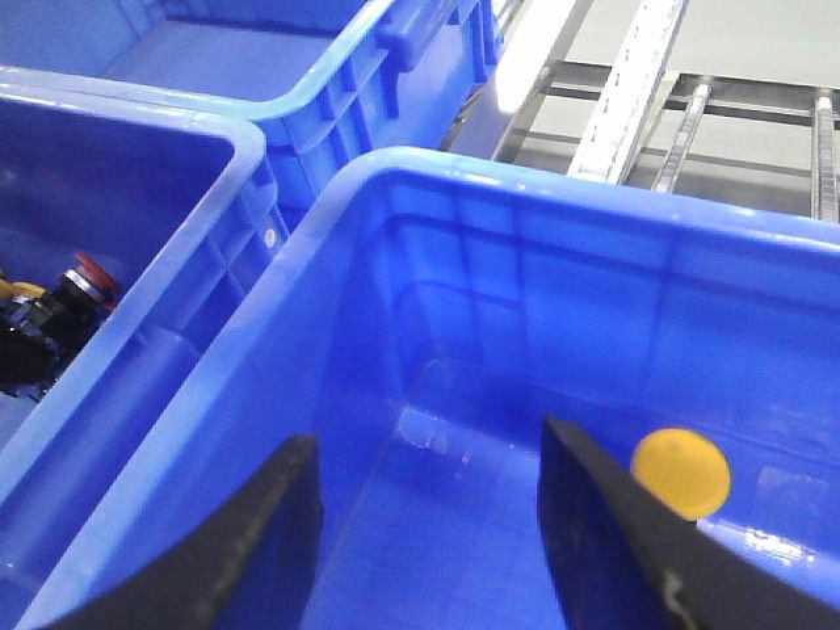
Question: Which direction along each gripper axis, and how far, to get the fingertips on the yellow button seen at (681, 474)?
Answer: right by 0.104m, down by 0.085m, forward by 0.118m

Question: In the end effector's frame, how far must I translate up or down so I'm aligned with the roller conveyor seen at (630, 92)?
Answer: up by 0.047m

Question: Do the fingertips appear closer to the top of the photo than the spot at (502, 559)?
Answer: yep

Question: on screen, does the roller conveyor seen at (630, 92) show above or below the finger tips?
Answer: above

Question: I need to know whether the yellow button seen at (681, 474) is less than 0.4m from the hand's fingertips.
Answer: yep

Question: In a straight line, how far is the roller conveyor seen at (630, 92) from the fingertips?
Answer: 0.447m

